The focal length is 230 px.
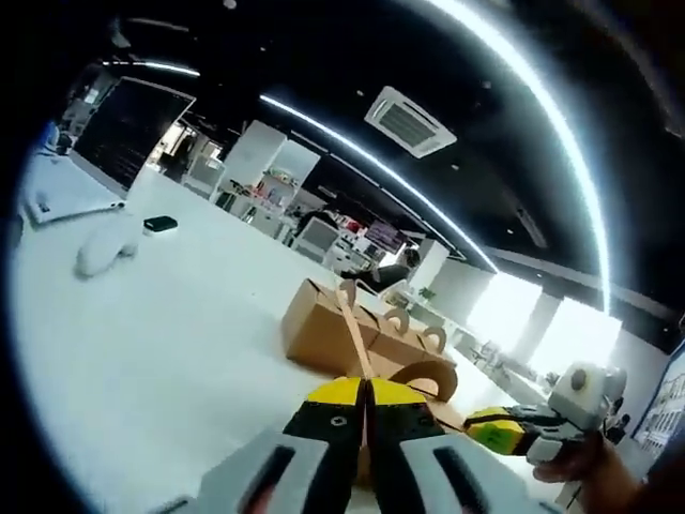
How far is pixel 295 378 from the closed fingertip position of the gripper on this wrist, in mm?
141

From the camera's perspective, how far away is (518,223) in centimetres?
282.9

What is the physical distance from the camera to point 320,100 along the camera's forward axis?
99.97 inches

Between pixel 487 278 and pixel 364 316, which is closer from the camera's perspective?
pixel 364 316

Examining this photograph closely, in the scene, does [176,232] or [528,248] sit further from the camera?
[528,248]

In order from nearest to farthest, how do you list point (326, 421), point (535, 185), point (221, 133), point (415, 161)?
point (326, 421) < point (535, 185) < point (415, 161) < point (221, 133)

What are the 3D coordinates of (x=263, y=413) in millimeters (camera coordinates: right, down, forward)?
(-81, 116, 153)

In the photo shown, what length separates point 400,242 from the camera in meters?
3.317

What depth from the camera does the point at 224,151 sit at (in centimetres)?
395.6

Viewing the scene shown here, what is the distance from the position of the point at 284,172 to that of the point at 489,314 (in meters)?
4.992

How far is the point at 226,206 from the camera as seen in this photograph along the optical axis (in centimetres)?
345.3

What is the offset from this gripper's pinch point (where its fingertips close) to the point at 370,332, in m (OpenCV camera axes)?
(0.016, 0.022, 0.161)

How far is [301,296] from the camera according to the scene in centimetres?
30.7

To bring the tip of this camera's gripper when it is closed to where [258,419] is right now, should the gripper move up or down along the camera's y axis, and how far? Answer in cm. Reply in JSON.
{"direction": "down", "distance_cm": 6.5}

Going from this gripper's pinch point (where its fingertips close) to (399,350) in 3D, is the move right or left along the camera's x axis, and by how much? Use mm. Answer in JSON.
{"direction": "right", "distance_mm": 60}

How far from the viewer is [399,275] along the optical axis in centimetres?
242.5

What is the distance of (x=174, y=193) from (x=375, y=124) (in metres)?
2.546

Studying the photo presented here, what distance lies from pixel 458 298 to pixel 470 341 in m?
1.199

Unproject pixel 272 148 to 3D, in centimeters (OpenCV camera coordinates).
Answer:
(-196.4, -286.0, 419.6)

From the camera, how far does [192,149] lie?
3.530 m

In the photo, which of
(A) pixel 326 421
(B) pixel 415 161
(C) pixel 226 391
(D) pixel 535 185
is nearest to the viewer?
(A) pixel 326 421

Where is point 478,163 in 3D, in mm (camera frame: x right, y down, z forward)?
(1469, -1397, 2266)

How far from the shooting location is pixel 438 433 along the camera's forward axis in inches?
2.42

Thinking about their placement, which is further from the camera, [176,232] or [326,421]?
[176,232]

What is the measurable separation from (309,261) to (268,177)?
10.308 ft

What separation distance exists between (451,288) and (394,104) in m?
4.531

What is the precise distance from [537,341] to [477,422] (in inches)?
182.21
